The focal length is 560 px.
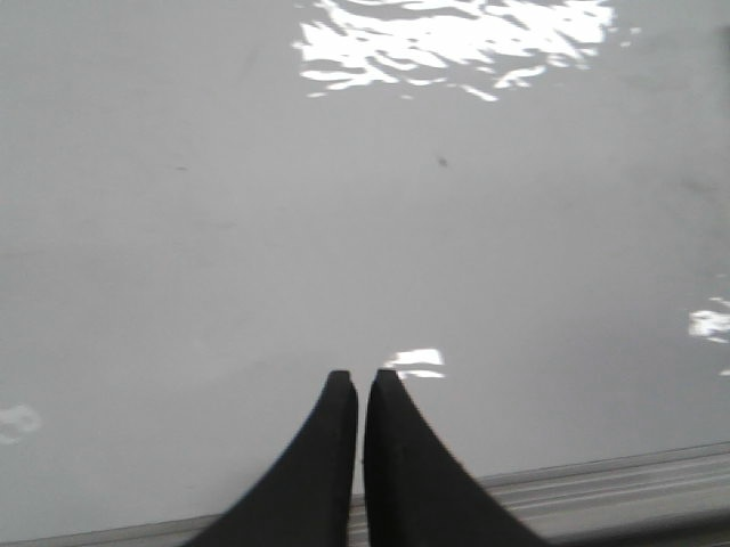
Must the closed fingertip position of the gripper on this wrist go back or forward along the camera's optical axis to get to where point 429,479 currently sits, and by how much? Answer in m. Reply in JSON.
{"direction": "back", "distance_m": 0.041}

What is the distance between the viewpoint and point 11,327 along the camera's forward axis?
18.0 cm

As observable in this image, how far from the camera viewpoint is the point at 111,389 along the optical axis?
0.589 ft

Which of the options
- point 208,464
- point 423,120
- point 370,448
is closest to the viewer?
point 370,448

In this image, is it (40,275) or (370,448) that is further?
(40,275)

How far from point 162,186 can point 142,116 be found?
0.081ft

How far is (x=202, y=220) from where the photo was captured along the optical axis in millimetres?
193

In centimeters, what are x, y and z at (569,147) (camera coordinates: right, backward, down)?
(7.6, -21.0, -3.8)

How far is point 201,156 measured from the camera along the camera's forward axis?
0.194 metres

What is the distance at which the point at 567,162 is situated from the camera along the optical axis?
210 millimetres

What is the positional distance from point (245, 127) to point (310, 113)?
23 millimetres

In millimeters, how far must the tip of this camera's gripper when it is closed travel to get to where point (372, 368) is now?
72

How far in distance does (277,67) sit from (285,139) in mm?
26

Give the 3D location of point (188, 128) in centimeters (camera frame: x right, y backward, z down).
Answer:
(-6.1, -19.4, -4.2)

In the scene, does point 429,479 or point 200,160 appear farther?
point 200,160

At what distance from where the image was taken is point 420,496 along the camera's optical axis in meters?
0.072

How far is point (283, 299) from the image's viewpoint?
0.626ft

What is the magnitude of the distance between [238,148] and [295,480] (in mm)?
142

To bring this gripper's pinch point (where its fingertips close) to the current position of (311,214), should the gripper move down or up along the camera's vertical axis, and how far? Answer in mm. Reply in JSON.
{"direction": "up", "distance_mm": 46}

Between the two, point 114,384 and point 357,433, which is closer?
point 357,433

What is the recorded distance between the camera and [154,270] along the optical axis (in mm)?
188

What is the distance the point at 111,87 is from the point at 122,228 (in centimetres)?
4.8

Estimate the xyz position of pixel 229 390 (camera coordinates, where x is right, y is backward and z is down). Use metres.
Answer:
(-0.044, -0.182, 0.045)

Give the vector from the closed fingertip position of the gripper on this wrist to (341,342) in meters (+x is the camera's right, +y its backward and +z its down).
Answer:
(-0.008, -0.072, -0.002)

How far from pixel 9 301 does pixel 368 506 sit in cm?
13.7

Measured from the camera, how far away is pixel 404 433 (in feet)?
0.286

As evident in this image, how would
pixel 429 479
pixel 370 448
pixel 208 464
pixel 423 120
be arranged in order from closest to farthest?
pixel 429 479, pixel 370 448, pixel 208 464, pixel 423 120
